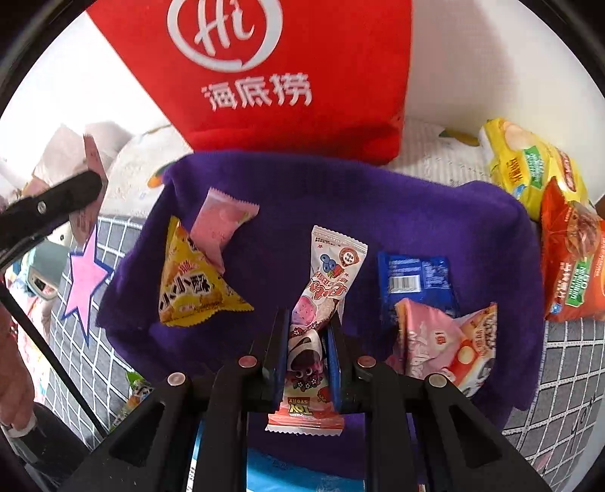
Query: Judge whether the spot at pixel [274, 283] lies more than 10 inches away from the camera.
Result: No.
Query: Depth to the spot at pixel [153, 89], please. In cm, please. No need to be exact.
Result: 13 centimeters.
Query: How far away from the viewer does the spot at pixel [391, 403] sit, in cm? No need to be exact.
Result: 6 centimeters.
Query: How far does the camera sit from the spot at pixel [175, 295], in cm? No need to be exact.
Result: 13 centimeters.
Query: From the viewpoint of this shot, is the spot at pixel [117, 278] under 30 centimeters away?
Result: Yes.
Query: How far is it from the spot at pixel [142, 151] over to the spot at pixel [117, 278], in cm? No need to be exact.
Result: 27 centimeters.
